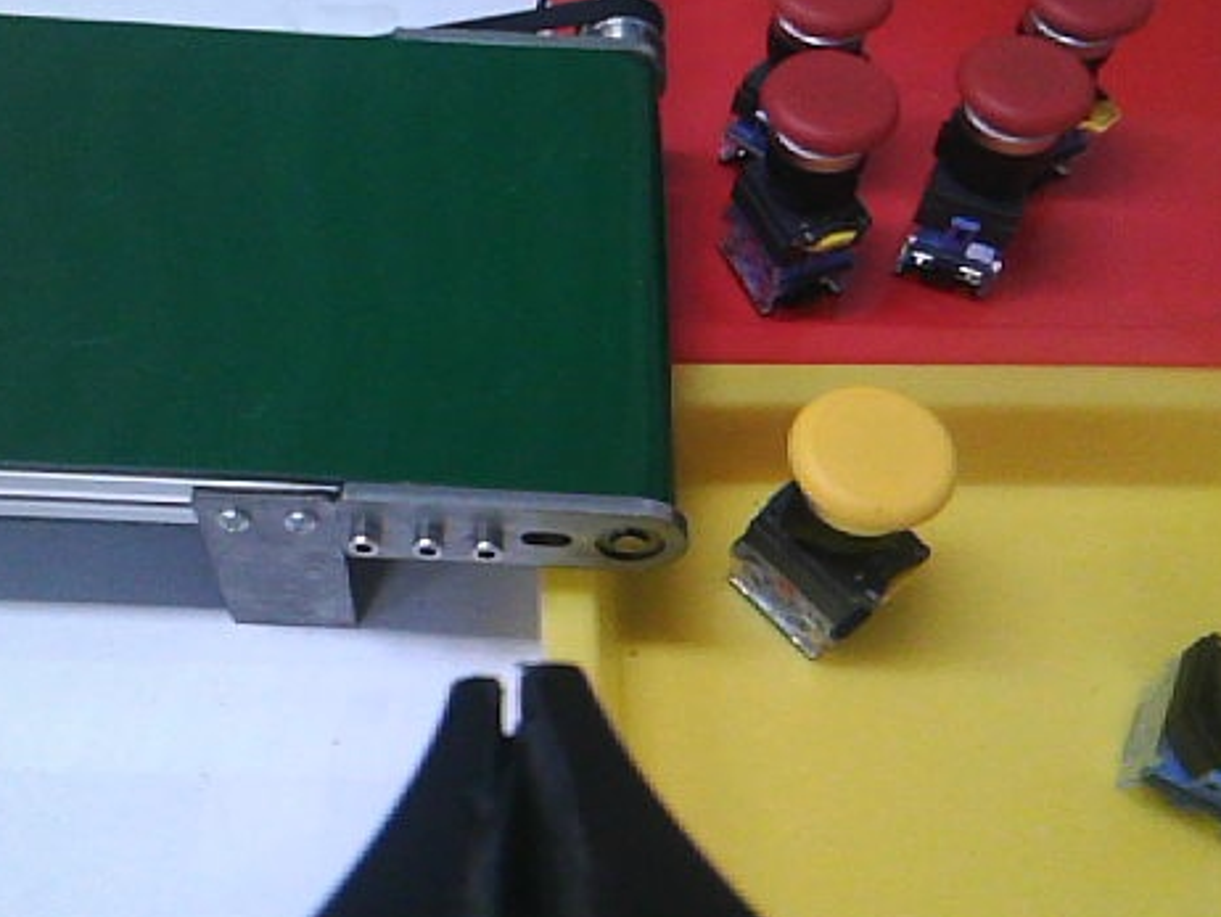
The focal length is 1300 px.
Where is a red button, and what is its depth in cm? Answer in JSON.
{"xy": [828, 99], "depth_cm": 35.8}
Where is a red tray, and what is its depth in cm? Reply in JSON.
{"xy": [1198, 239], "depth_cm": 43.6}
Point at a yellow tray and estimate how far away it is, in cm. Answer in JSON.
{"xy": [905, 794], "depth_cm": 32.8}
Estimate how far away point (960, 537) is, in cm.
37.0
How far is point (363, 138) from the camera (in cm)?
35.3
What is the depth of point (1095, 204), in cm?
44.3
